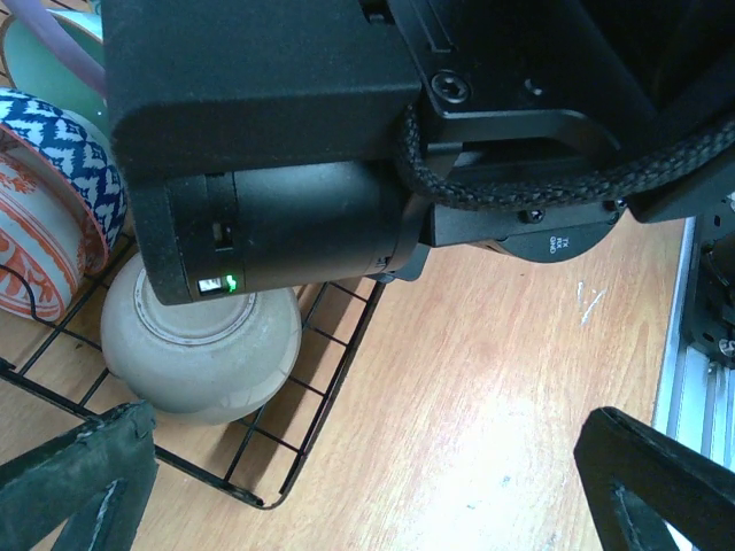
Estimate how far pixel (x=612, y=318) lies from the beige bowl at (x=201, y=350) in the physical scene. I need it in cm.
33.8 centimetres.
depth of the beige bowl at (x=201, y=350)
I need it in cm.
21.5 centimetres.
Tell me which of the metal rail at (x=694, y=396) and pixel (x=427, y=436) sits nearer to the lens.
Pixel (x=427, y=436).
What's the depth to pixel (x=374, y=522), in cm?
27.4 centimetres.
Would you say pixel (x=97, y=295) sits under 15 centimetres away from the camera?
No.
